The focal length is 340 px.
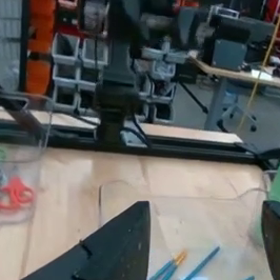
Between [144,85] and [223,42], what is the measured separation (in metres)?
0.611

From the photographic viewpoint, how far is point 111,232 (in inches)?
3.18

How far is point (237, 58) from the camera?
7.643ft

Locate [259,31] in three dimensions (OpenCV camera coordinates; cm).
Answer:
(86.2, -78.3, 239.8)

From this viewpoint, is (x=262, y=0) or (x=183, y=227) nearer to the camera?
(x=183, y=227)

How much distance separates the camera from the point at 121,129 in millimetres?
730

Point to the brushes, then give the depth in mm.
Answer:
(195, 273), 447 mm

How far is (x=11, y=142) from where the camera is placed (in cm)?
67.2

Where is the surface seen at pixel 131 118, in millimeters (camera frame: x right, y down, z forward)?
(-18, -48, 778)

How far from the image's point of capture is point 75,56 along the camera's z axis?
2.262 m

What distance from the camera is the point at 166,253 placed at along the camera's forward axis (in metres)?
0.477

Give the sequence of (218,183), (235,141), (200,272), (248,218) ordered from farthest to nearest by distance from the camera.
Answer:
(235,141) → (218,183) → (248,218) → (200,272)

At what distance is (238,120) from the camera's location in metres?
3.532

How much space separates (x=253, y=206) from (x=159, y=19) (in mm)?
391

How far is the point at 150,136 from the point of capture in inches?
31.25

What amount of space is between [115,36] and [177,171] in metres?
0.356

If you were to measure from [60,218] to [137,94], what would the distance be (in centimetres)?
29.4
